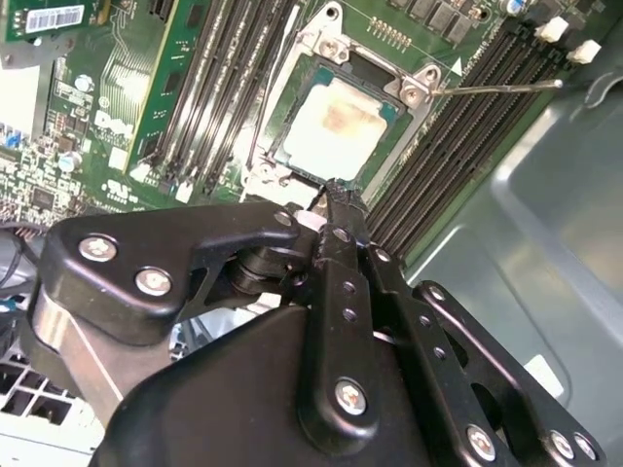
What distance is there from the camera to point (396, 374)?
8.2 cm

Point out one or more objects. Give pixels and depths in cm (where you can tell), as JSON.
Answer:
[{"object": "thin locking lever", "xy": [496, 88]}, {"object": "cpu", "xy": [336, 121], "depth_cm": 19.2}]

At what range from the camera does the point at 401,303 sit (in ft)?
0.322

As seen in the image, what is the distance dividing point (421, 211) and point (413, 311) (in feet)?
0.465

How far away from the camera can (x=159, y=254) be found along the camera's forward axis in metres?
0.076

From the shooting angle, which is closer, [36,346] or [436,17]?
[36,346]

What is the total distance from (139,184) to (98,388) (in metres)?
0.176

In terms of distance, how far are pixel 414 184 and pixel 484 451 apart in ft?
0.557

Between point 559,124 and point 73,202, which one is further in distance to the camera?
point 73,202

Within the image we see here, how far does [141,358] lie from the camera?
0.066m

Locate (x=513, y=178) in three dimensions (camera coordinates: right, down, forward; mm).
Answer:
(109, -29, 206)

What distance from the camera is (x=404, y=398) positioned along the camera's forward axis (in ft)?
0.252

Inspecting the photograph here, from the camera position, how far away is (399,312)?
95mm

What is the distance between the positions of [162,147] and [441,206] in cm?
15.9

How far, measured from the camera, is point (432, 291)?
119mm

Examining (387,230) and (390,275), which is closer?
(390,275)

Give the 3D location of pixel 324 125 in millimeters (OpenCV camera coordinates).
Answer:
(8, -53, 193)

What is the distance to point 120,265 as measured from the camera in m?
0.068
